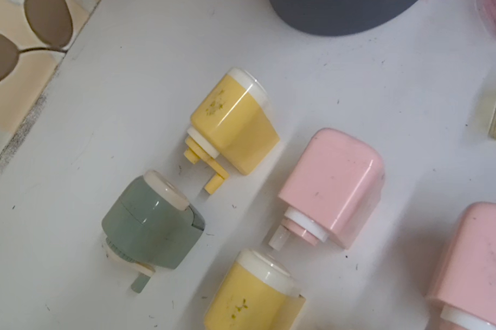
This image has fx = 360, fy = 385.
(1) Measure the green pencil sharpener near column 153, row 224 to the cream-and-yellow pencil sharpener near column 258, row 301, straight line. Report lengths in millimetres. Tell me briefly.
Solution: About 112 mm apart.
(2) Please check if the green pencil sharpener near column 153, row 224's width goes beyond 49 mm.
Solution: yes
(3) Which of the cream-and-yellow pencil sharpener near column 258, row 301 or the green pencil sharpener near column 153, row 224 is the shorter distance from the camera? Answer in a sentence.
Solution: The cream-and-yellow pencil sharpener is the nearer one.
